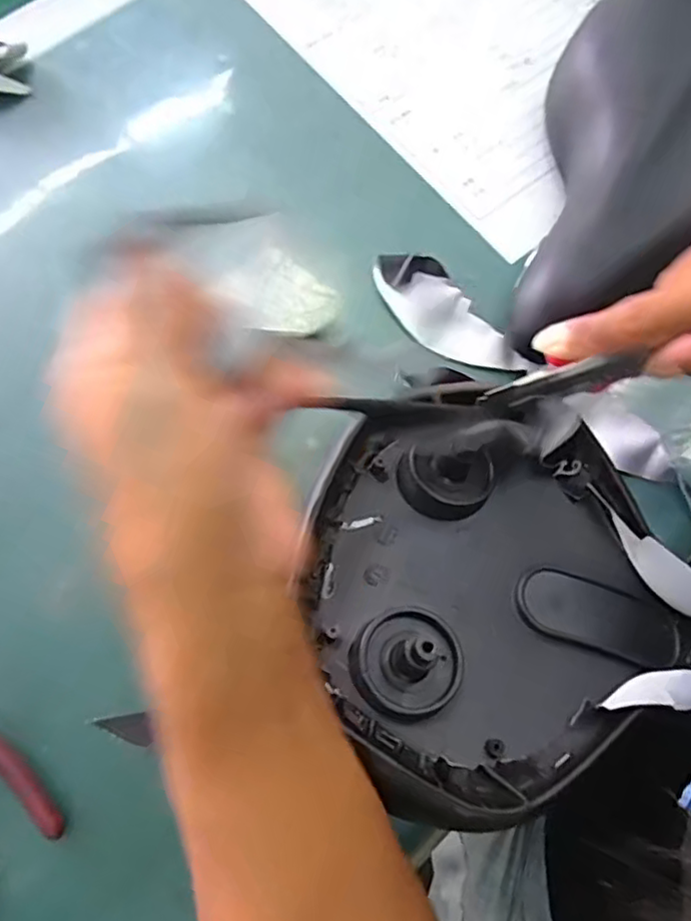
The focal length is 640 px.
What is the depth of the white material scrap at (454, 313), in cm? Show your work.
Edge pixels: (377, 258), (535, 366)
Real span: about 10.8 cm
Span in the image = sqrt((535 - 377)^2 + (366 - 258)^2) = 191 px
Distance = focal length * real span / span in the image = 640 * 10.8 / 191 = 36.2 cm
